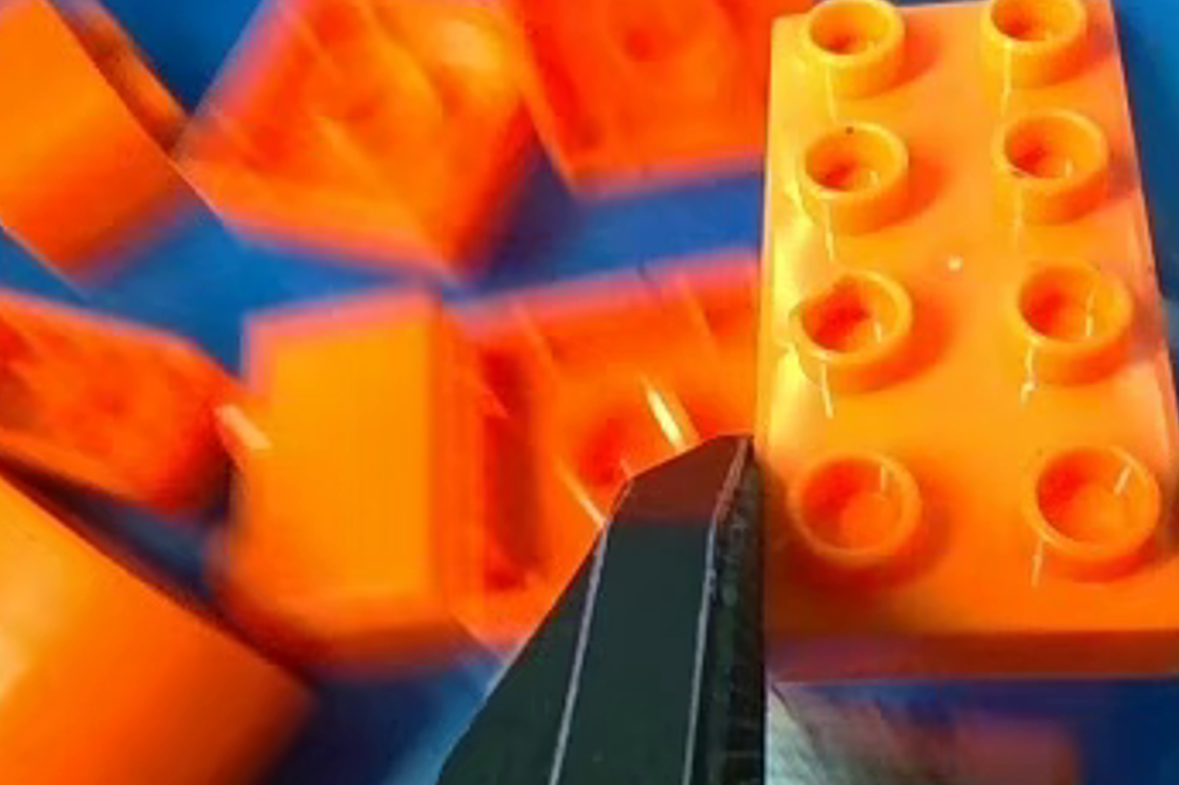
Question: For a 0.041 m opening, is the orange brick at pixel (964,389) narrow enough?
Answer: Yes

